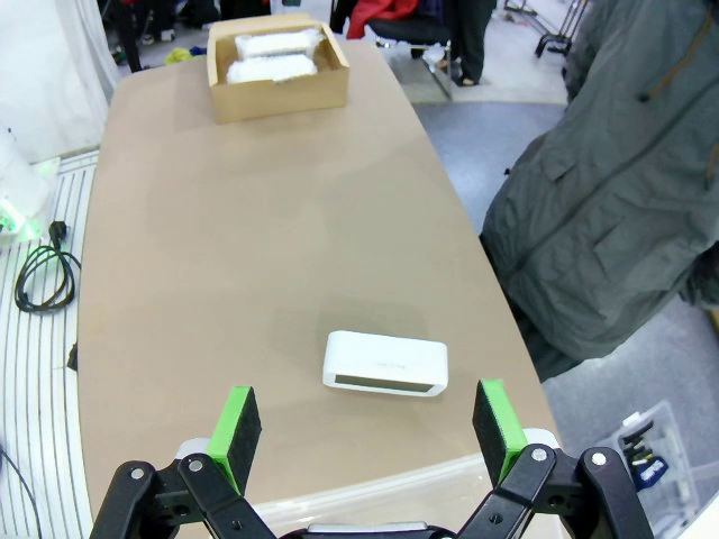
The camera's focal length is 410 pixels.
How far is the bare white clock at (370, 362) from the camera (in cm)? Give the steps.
Real size ~ 13.3 cm
Edge pixels: (325, 357), (448, 372)
Size in pixels = sqrt((448 - 325)**2 + (372 - 357)**2) = 124 px
Distance = focal length * real size / size in pixels = 410 * 13.3 / 124 = 44.0 cm
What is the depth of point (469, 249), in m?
0.593
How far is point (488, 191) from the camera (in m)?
1.874
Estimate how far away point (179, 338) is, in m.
0.484
